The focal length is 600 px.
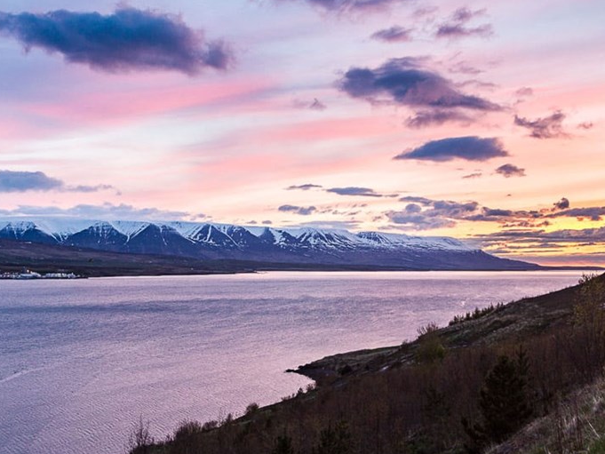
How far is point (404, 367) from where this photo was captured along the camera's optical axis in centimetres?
4637

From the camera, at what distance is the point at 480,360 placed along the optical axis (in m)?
40.7

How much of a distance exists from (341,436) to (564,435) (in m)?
9.47

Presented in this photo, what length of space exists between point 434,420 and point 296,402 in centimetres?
1346

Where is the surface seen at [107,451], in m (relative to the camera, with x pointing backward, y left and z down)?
(-35.63, 11.57, 13.30)

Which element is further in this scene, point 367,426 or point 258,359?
point 258,359

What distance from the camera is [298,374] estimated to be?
193ft

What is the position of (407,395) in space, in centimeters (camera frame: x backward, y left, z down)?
(-3716, -645, 1040)

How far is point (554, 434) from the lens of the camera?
1537 cm

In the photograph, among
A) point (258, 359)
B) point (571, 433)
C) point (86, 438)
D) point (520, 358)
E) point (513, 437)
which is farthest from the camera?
point (258, 359)

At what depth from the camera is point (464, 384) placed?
36.6m

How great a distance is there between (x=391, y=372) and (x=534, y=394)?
18.4 m

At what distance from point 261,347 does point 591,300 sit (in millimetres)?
47522

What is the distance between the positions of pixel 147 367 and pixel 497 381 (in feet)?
156

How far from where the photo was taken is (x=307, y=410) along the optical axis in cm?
3820

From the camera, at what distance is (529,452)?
1543 centimetres

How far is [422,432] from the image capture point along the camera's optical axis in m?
30.1

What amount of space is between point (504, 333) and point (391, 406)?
22863mm

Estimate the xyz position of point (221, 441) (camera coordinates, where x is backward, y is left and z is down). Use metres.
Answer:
(-31.61, 4.24, 11.22)

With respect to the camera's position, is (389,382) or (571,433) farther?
(389,382)

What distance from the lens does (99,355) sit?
70.1 meters

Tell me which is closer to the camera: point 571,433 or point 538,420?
point 571,433

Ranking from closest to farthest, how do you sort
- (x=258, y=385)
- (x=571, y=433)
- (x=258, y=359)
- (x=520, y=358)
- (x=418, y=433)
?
(x=571, y=433) → (x=520, y=358) → (x=418, y=433) → (x=258, y=385) → (x=258, y=359)
